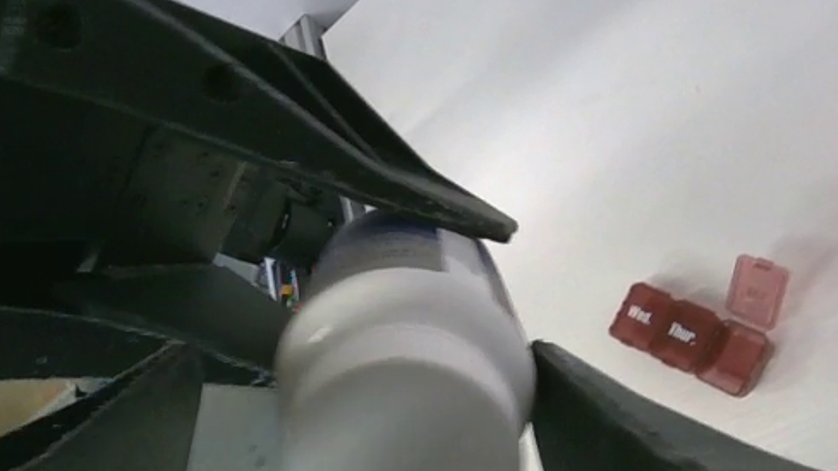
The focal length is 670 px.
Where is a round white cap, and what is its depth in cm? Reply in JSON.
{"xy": [400, 418], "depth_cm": 10.5}
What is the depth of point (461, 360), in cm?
10.6
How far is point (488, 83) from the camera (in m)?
0.586
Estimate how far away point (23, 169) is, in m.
0.140
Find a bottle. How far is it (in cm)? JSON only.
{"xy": [404, 360], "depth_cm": 10.3}
